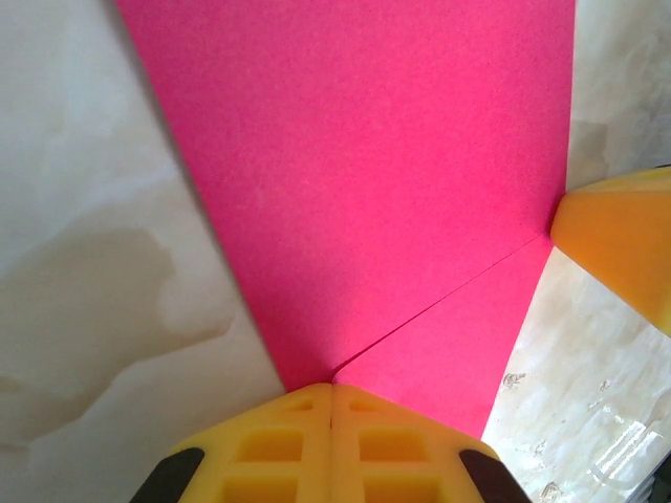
* **depth of the spot at pixel (532, 346) (inches):** 5.4
* **nearest to cam (the spot at pixel (585, 385)|the spot at pixel (172, 194)):** spot at pixel (172, 194)
* **the spot at pixel (658, 196) distance from lens (inches):** 3.3
* **the spot at pixel (610, 442) z-depth (inches):** 8.5
* **depth reading for the spot at pixel (500, 423) (inches):** 5.7
* **the spot at pixel (613, 424) depth (from camera) (inches):** 8.3
